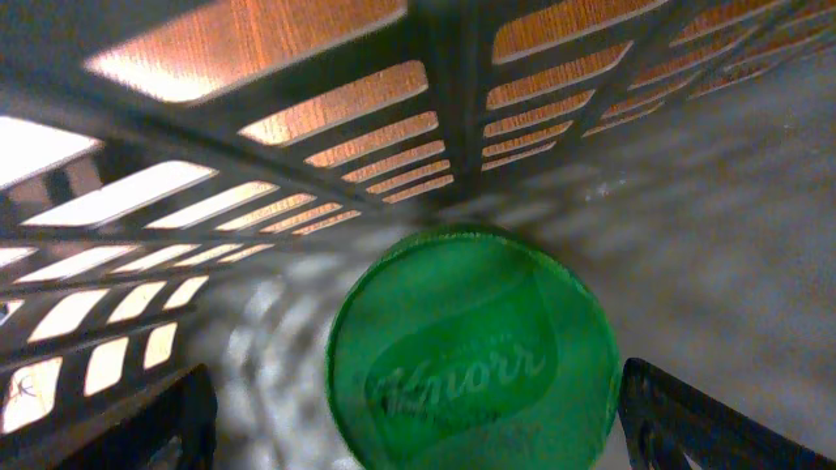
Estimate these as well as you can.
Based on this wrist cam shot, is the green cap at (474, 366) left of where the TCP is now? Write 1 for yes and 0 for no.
0
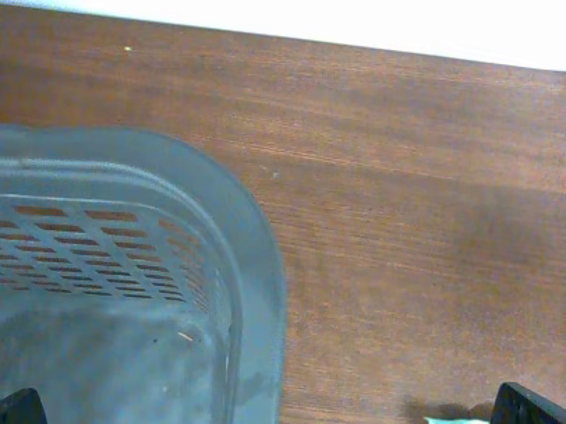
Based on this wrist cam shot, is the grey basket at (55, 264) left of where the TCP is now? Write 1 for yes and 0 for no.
1
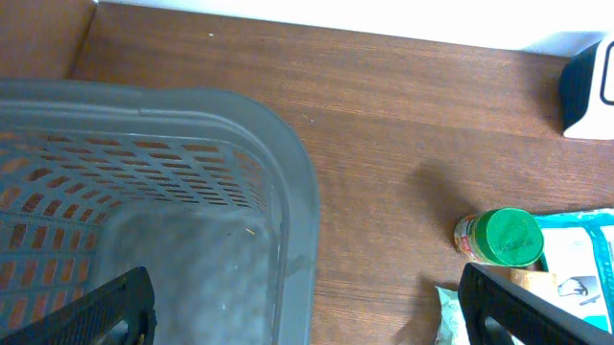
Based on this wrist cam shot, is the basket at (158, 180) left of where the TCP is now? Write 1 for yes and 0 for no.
1
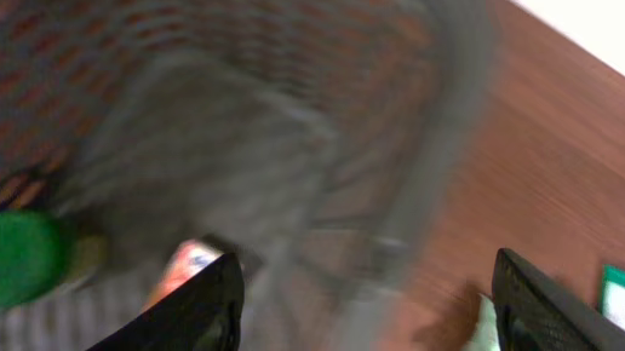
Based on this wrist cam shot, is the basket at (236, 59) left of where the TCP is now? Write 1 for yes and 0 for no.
1
